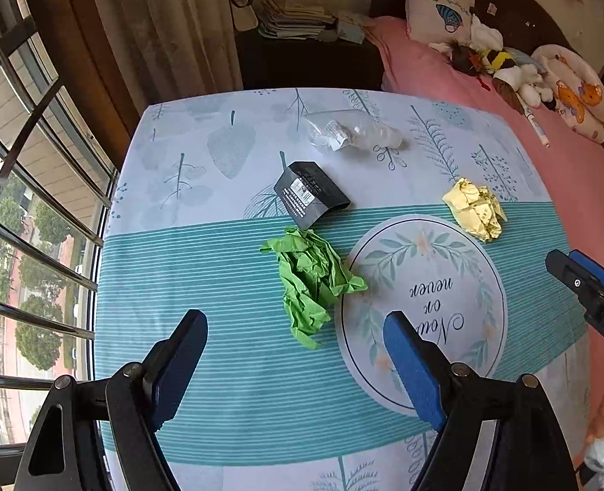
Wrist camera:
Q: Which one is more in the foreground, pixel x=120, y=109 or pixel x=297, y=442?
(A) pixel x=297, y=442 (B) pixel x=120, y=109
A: (A) pixel x=297, y=442
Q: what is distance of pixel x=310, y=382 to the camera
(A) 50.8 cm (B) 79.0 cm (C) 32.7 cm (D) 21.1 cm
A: (D) 21.1 cm
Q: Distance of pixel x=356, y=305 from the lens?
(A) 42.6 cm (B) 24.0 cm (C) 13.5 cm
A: (B) 24.0 cm
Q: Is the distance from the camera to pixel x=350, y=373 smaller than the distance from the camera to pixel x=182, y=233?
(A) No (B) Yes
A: (B) Yes
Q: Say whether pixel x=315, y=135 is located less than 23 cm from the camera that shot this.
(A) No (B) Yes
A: (A) No
